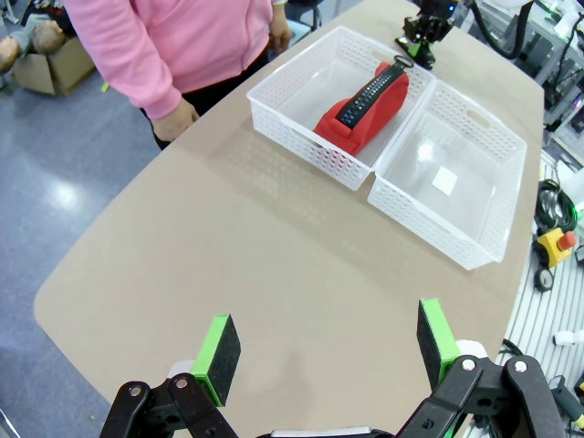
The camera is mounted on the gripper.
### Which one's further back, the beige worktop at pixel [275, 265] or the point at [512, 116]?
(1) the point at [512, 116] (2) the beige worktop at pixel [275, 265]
(1) the point at [512, 116]

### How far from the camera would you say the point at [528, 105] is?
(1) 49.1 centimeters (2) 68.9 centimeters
(2) 68.9 centimeters

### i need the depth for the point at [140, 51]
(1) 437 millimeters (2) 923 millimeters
(1) 437 millimeters

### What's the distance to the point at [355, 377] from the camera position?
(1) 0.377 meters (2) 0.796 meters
(1) 0.377 meters

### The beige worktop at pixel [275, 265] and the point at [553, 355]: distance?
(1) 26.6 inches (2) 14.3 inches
(1) 26.6 inches

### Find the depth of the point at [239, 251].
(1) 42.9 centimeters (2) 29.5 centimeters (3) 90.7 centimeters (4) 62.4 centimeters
(1) 42.9 centimeters

